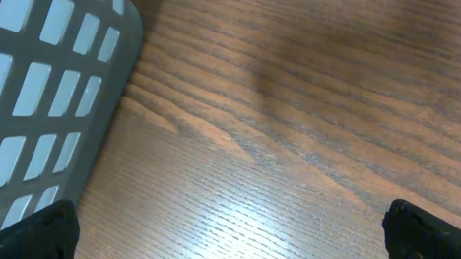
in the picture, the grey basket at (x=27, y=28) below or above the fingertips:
above
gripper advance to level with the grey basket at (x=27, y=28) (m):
0.05
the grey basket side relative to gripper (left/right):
left
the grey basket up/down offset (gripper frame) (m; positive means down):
-0.05
